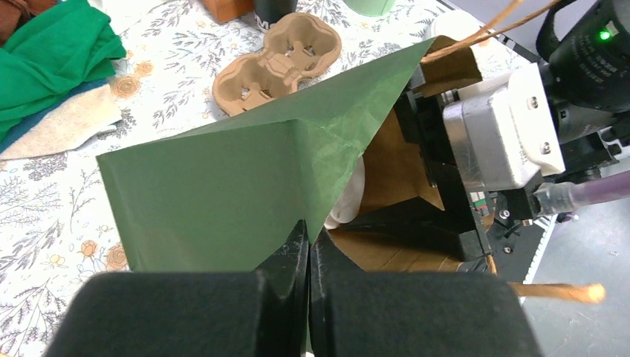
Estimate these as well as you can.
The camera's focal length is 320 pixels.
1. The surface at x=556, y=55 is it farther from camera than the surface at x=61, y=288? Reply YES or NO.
NO
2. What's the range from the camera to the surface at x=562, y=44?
7.1 inches
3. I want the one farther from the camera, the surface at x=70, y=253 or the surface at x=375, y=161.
the surface at x=70, y=253
